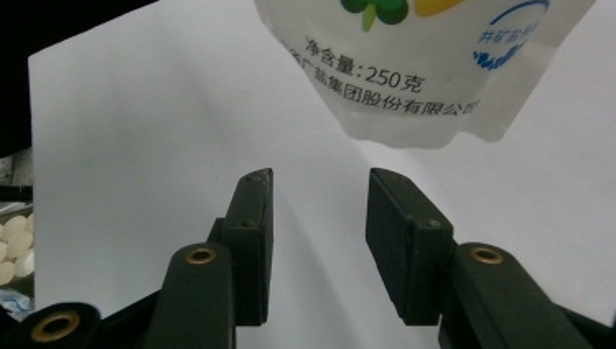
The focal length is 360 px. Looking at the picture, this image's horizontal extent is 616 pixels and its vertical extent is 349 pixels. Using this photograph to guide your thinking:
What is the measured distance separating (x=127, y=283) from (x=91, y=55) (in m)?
0.241

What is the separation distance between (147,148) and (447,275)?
216 millimetres

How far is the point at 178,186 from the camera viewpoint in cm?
21.3

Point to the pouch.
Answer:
(429,60)

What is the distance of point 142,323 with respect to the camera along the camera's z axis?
0.064 m

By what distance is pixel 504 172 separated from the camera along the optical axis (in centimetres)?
18.7

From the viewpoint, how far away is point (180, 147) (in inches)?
9.15

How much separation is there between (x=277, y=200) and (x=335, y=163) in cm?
3.9

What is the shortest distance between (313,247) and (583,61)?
0.201 m

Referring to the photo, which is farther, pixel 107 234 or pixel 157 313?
pixel 107 234

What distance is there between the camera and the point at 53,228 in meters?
0.209

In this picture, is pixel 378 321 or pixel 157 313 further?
pixel 378 321

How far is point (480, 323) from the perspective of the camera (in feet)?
0.188

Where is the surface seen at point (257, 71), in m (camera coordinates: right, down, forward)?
(-0.038, -0.077, 0.267)

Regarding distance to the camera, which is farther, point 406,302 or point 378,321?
point 378,321

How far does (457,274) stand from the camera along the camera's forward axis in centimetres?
6.9

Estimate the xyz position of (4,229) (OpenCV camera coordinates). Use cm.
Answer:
(-95.7, 17.4, 107.5)

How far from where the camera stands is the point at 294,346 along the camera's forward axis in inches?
5.96
